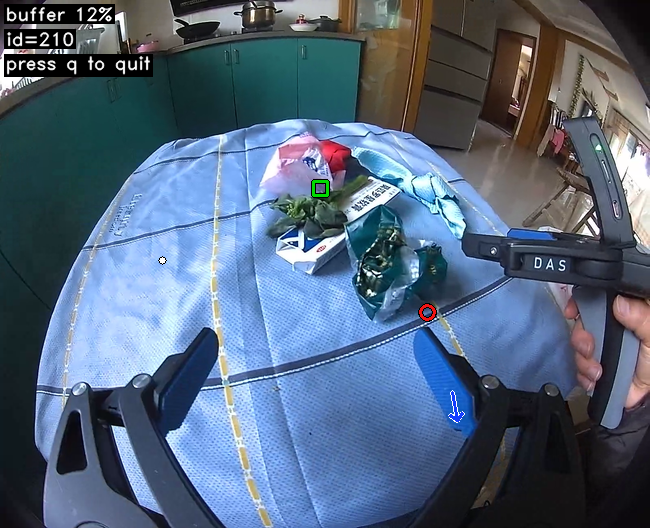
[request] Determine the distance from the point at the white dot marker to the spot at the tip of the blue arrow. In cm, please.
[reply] 24.1cm
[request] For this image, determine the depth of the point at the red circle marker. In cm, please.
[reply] 17.5cm
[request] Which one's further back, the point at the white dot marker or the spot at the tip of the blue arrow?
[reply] The point at the white dot marker
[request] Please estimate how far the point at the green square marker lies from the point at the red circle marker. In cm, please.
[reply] 14.1cm
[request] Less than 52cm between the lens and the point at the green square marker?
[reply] Yes
